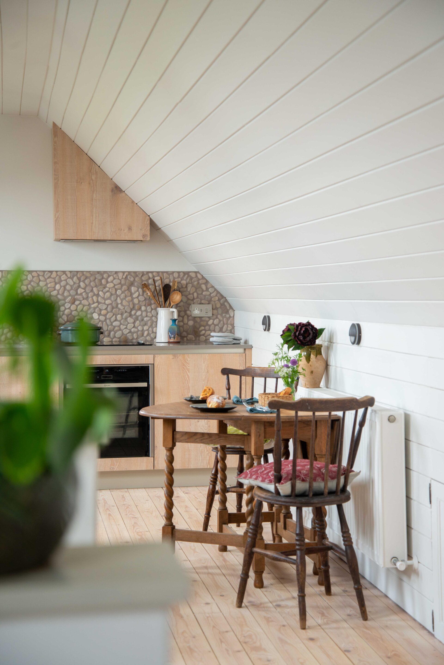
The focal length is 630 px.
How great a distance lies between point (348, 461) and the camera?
269 cm

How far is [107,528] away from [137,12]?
2825 millimetres

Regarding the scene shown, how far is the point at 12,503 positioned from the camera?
0.48m

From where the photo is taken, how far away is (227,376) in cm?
410

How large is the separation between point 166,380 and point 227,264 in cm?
102

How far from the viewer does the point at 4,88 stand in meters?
4.25

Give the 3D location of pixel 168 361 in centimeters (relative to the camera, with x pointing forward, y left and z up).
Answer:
(481, 41, -22)

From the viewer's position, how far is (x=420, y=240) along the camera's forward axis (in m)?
2.24

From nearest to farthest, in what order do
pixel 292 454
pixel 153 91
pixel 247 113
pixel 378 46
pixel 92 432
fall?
pixel 92 432
pixel 378 46
pixel 247 113
pixel 153 91
pixel 292 454

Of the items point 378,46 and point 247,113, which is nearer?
point 378,46

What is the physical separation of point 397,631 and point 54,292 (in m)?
3.65

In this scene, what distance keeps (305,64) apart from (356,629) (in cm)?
217

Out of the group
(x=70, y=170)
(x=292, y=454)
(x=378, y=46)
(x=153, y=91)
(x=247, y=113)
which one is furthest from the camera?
(x=70, y=170)

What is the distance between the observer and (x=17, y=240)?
16.5 feet

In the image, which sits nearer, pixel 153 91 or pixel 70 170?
pixel 153 91

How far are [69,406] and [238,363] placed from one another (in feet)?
14.8

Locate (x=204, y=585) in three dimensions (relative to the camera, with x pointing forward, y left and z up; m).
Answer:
(3.04, 0.09, -1.22)

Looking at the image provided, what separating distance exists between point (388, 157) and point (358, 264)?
0.85 metres

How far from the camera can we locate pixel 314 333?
3445 millimetres

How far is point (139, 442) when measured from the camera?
478 centimetres

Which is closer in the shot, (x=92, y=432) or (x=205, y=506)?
(x=92, y=432)

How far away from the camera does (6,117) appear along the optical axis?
496cm

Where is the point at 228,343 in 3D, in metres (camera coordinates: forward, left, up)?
(5.05, -0.05, -0.08)
